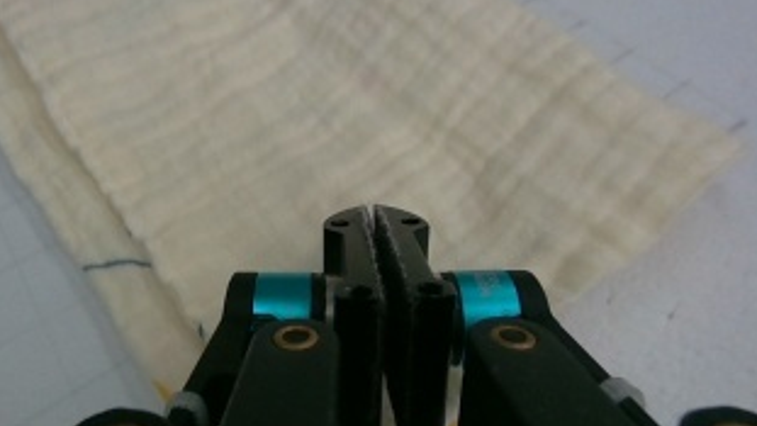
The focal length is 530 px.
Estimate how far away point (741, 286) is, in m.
0.123
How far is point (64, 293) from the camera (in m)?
0.126
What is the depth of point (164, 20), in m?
0.185
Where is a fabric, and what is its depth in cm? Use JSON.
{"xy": [232, 88], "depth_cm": 16.5}
